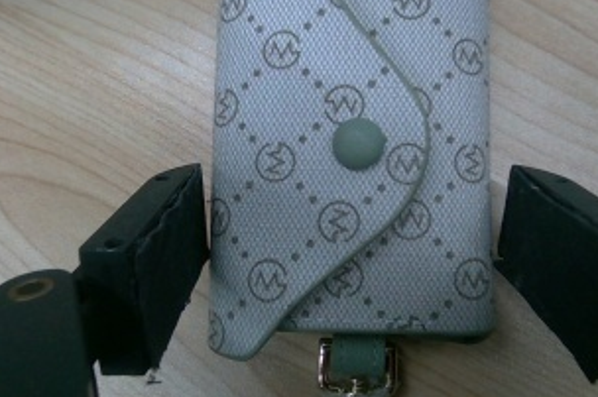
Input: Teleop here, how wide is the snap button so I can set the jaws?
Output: 0.4 in.
